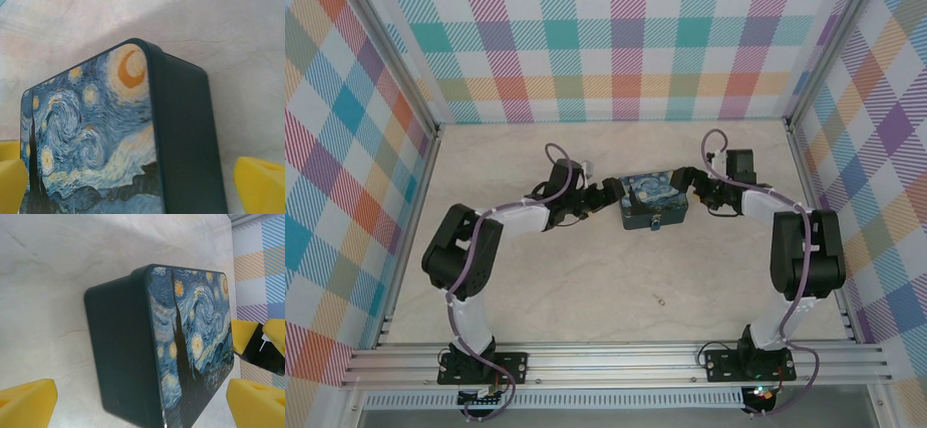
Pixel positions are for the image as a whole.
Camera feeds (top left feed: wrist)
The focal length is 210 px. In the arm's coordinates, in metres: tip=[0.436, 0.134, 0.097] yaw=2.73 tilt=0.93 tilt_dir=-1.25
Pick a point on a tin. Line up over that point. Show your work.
Tin: at (118, 137)
Where the gripper would land: (143, 165)
Gap right in the image ≈ -0.016 m
Gap up in the image ≈ 0.012 m
Image right, in the arm's axes = (cos(yaw), sin(yaw)) = (cos(2.73), sin(2.73)) = (-0.916, 0.400)
Image up, in the arm's axes = (-sin(yaw), cos(yaw)) = (-0.400, -0.916)
Move = gap right · image right + gap up · image up = -0.016 · (-0.916, 0.400) + 0.012 · (-0.400, -0.916) = (0.010, -0.017) m
New position = tip + move = (0.436, 0.134) + (0.010, -0.017) = (0.446, 0.117) m
Distance to move = √(0.010² + (-0.017)²) = 0.01972 m
Already lined up (within 0.02 m)? 0.01972 < 0.02, so yes
